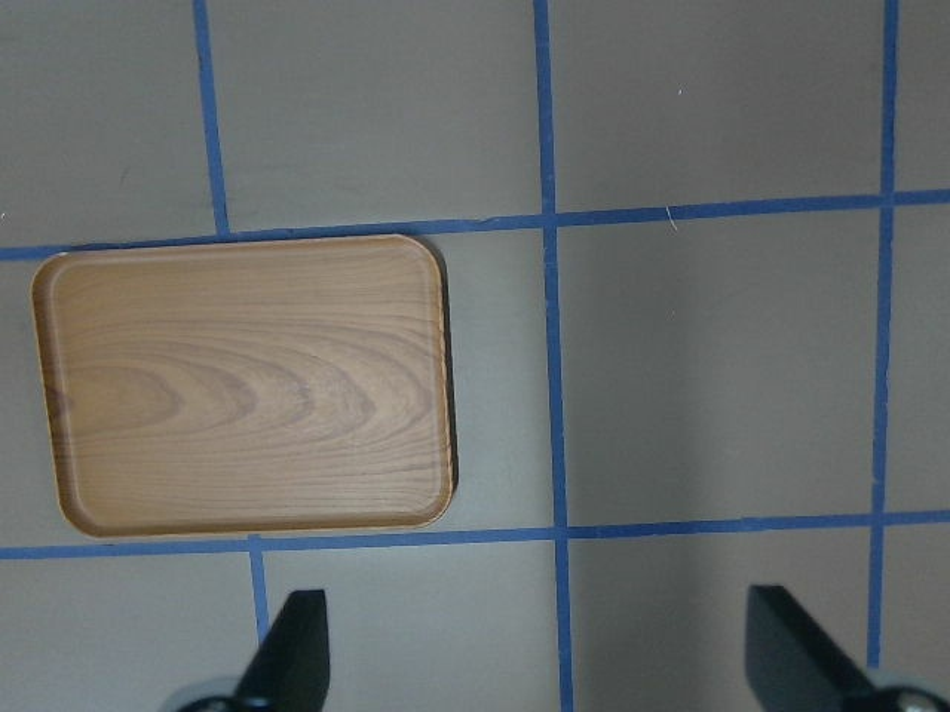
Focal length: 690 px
(1) Tell me how far into the scene the tray located at (253,386) sits, measured from the camera.
[A] 53.0 cm [B] 104.5 cm
Solution: A
(2) width check, the tray located at (253,386) vs 20 cm: is it wider
[A] Yes [B] No
Solution: A
